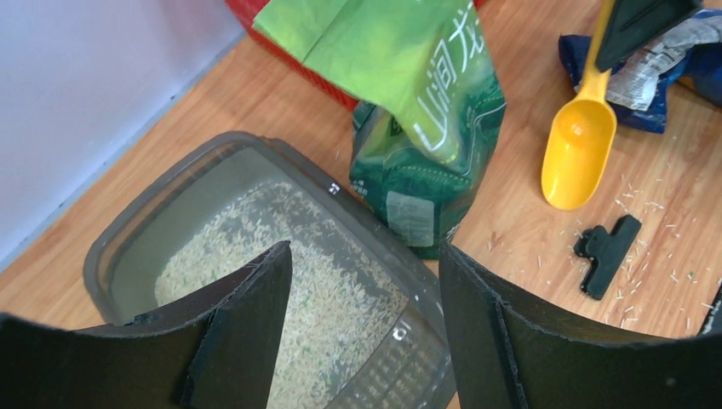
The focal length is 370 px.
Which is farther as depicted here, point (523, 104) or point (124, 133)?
point (124, 133)

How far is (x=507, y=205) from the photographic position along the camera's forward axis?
0.43 m

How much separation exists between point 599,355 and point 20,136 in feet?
2.08

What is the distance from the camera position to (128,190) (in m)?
0.52

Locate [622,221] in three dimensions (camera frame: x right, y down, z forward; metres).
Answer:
(0.276, 0.014, 0.394)

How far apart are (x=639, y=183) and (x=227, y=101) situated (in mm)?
555

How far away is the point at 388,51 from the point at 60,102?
47.2cm

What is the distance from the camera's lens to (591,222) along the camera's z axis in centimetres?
40.6

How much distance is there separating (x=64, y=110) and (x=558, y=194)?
2.078ft

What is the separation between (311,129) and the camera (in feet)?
1.67

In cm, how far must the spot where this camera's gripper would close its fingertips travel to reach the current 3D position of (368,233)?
19.6

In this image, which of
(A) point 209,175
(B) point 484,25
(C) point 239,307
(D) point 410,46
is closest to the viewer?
(C) point 239,307

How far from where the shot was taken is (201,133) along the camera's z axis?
1.758ft

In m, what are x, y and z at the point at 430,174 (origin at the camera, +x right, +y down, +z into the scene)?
(0.055, -0.030, 0.322)

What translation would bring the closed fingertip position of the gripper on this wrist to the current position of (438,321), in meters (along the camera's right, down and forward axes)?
(0.061, 0.078, 0.159)

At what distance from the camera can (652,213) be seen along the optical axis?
0.40 meters

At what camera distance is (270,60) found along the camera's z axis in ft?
1.88

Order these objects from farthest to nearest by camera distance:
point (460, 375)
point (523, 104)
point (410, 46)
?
1. point (523, 104)
2. point (410, 46)
3. point (460, 375)

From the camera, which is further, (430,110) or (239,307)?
(430,110)

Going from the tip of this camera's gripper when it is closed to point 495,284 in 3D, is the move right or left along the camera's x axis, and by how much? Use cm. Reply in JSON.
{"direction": "right", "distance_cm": 3.7}

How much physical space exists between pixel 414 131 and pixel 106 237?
12.23 inches

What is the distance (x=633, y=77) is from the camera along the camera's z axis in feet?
1.25

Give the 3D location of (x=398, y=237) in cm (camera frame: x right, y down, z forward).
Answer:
(3.2, 3.0, 38.0)

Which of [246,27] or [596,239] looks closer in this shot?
[596,239]

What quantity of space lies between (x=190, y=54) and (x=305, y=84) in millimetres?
207

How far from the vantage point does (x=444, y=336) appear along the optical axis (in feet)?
1.00

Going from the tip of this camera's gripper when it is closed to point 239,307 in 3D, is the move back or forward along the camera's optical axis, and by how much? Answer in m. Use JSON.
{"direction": "back", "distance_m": 0.062}
